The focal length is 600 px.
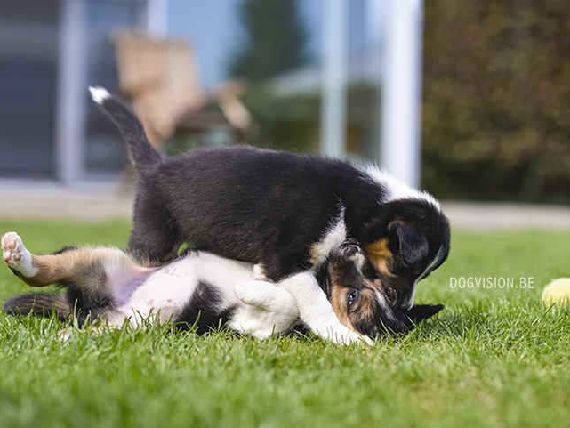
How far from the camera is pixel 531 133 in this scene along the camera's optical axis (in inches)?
467

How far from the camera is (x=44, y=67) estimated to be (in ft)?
32.9

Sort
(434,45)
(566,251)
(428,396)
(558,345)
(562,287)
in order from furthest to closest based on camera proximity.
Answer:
(434,45), (566,251), (562,287), (558,345), (428,396)

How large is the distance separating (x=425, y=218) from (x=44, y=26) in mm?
9417

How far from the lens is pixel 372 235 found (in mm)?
2465

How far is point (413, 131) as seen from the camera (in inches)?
330

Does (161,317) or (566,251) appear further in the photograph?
(566,251)

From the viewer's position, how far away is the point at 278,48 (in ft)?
29.2

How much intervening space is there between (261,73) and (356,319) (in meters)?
7.12

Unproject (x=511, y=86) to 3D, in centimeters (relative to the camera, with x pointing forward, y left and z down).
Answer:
(1176, -445, -250)

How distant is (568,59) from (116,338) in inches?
477

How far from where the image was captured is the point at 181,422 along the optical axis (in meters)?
1.29

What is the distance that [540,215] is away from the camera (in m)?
9.58

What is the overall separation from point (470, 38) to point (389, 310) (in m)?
10.5

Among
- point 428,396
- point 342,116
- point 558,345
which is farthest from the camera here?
point 342,116

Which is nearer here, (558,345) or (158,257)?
(558,345)

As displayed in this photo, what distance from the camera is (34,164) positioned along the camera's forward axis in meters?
10.3

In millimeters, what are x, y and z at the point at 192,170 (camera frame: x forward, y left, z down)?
(2590, 403, -190)

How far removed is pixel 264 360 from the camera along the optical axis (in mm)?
1850

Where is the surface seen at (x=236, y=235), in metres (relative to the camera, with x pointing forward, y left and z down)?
(2.45, 0.20, 0.09)

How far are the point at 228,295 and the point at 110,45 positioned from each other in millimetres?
8214

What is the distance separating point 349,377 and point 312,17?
7634 mm
